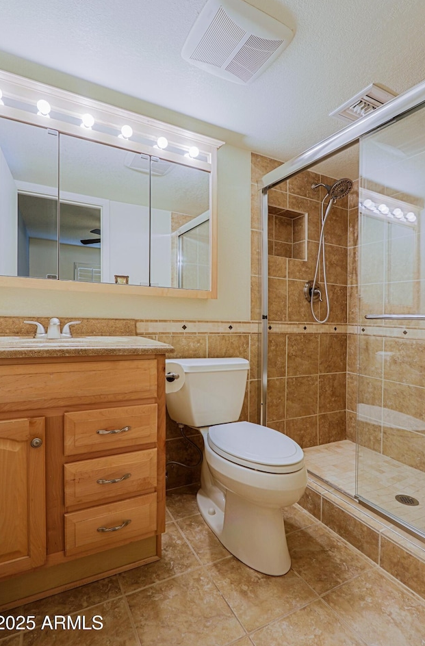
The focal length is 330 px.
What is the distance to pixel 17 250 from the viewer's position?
153 cm

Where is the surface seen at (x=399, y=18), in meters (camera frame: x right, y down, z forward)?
(0.73, -1.19, 1.26)

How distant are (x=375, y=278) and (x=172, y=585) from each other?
64.4 inches

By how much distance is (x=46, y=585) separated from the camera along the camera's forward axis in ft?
3.92

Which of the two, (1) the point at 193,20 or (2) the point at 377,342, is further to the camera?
(2) the point at 377,342

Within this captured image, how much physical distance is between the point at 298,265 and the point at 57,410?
1.89m

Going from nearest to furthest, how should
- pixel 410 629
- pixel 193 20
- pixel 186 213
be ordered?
pixel 410 629 < pixel 193 20 < pixel 186 213

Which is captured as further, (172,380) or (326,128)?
(326,128)

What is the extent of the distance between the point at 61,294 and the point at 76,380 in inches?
25.9

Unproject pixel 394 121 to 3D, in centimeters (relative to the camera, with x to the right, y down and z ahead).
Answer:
(81, -90, 146)

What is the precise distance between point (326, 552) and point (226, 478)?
57 cm

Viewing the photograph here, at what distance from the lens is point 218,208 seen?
2.07m

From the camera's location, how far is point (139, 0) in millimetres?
1218

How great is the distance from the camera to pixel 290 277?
2.39 meters

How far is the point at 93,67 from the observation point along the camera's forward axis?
1.54 m

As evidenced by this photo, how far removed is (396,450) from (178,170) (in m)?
1.95

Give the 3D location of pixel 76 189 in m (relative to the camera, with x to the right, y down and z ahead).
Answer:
(-0.69, -0.67, 1.65)

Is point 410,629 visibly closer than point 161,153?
Yes

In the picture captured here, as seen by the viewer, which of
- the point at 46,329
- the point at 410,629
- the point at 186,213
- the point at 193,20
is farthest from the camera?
the point at 186,213

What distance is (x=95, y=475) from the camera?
3.90 ft

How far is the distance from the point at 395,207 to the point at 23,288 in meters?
1.89

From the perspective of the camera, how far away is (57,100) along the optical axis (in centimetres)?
159

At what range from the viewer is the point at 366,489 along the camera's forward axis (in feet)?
5.26
